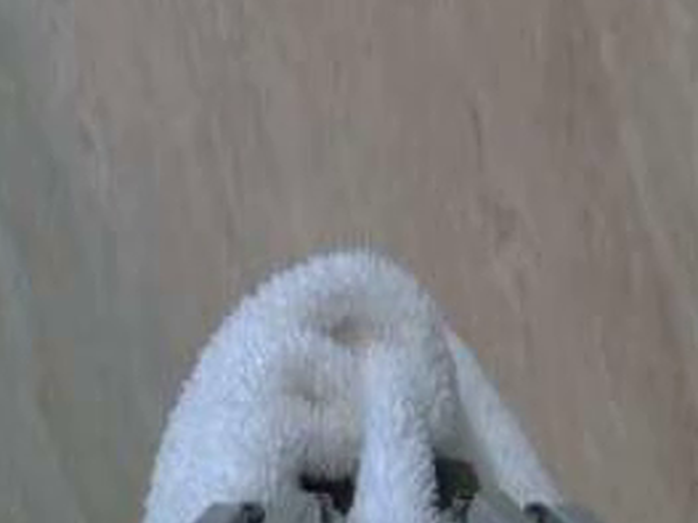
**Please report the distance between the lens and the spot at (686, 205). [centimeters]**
39.9 centimeters.

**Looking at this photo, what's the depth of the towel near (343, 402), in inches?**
It's roughly 6.9 inches from the lens.

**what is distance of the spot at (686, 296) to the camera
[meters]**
The spot at (686, 296) sits about 0.402 meters away.

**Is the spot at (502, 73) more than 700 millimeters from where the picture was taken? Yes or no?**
No.

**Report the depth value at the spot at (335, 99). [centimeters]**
That's 38.1 centimeters.

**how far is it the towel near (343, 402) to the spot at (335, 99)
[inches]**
About 8.6 inches.

